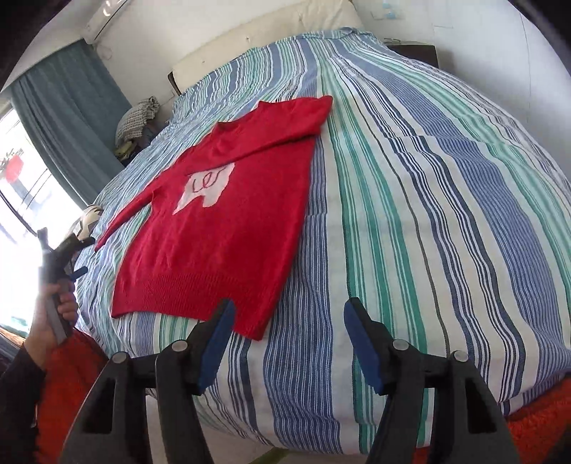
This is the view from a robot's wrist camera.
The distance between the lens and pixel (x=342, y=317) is 14.8 centimeters.
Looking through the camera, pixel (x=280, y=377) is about 14.0 centimeters away.
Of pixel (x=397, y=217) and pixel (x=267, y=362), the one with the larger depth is pixel (x=397, y=217).
